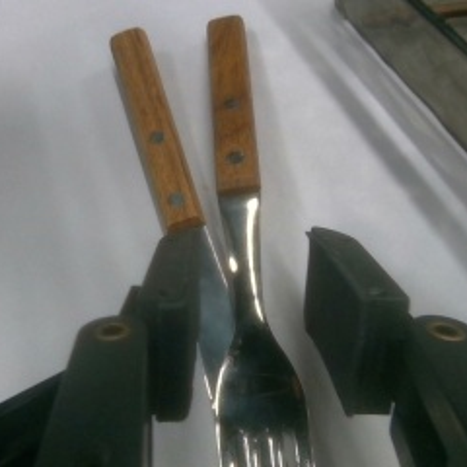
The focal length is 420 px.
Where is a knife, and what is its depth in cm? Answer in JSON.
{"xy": [150, 123], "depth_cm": 15.6}
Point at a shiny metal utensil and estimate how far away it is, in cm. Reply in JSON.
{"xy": [259, 407], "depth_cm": 11.0}
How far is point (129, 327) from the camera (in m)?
0.07
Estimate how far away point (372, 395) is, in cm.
7.5
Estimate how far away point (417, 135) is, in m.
0.15
